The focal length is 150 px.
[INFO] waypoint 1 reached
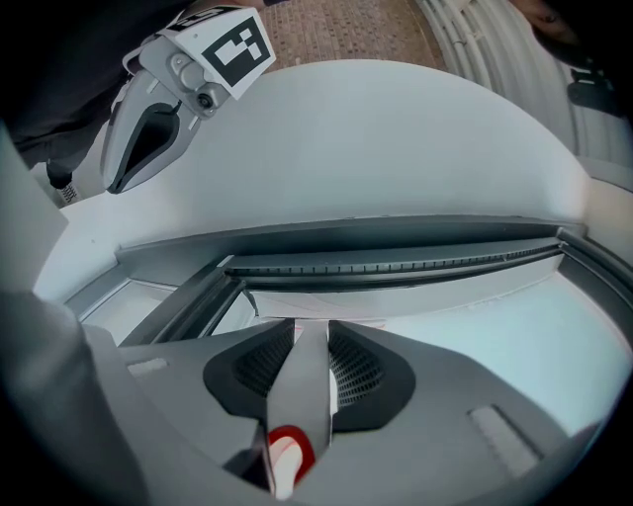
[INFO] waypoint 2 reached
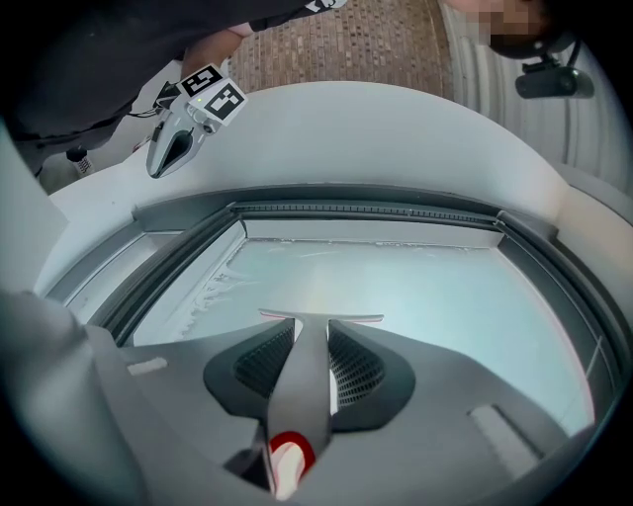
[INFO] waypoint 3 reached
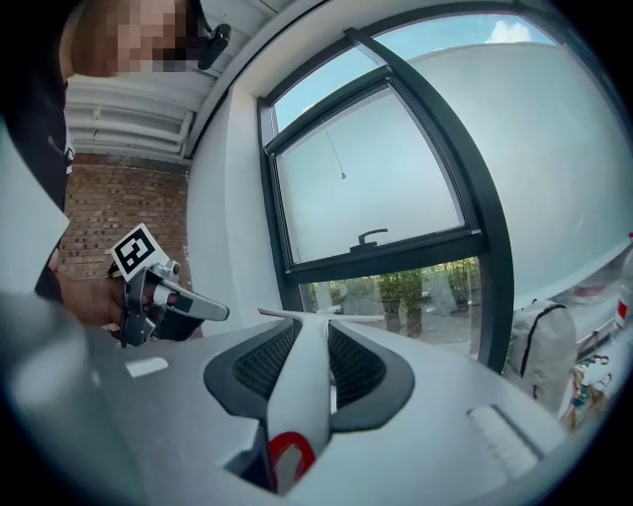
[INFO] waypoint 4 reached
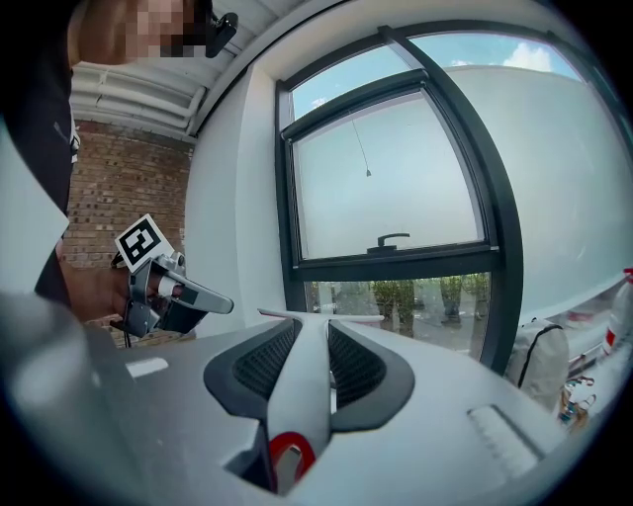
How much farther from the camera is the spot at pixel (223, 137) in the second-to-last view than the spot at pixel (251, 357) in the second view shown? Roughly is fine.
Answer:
26 inches
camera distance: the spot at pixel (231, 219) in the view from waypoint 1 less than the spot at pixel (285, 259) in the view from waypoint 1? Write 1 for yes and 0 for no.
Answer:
0
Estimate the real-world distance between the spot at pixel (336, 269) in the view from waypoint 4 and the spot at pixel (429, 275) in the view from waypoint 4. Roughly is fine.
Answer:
Around 15 inches
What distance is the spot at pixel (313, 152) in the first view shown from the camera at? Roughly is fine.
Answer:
Around 8 inches
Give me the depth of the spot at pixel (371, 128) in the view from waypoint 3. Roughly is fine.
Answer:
Around 23 inches
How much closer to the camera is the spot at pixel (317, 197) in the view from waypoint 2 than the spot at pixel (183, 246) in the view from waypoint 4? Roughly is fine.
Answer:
33 inches
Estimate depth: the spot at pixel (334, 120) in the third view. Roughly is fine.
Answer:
Around 26 inches
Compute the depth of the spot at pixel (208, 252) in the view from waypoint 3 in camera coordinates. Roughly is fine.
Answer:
Around 32 inches
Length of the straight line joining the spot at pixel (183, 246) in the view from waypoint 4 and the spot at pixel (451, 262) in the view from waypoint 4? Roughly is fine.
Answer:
Around 76 inches
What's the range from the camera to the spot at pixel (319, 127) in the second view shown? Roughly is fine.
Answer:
Around 12 inches
